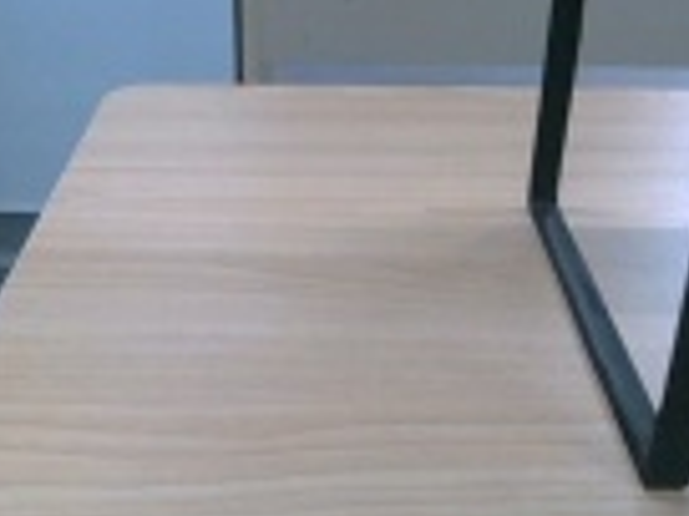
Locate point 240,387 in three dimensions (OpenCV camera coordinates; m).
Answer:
(-0.032, 0.039, 0.333)

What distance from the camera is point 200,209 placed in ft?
1.554

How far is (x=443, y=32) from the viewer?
167.1cm

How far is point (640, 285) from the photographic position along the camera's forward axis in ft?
1.383

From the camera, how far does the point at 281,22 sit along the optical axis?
1665 mm

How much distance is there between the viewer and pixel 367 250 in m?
0.438

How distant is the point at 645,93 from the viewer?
670 millimetres

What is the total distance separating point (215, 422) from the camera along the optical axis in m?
0.314

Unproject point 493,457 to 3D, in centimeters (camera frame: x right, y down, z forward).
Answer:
(4.1, 5.5, 30.0)

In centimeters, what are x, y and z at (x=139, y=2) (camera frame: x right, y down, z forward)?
(-30.0, -37.2, 161.2)

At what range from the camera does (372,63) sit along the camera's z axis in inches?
66.54

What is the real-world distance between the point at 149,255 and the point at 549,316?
0.153 m

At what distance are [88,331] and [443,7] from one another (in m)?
1.374

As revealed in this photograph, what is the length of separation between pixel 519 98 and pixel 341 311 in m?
0.310

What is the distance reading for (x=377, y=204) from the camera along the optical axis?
1.596 ft

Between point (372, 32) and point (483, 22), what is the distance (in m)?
0.168

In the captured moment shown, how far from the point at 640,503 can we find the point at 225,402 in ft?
0.397
